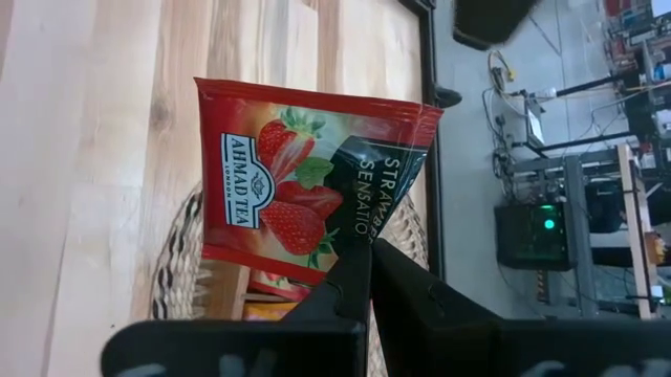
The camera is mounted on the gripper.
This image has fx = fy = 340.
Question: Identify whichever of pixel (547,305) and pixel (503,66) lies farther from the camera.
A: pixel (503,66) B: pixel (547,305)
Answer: A: pixel (503,66)

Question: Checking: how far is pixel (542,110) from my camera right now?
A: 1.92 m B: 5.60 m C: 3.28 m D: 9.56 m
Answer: C: 3.28 m

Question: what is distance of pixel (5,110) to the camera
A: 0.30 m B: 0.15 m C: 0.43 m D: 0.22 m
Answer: D: 0.22 m

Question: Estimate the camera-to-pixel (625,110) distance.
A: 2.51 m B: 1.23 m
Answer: A: 2.51 m

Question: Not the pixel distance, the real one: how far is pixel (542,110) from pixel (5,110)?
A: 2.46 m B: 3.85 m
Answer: B: 3.85 m

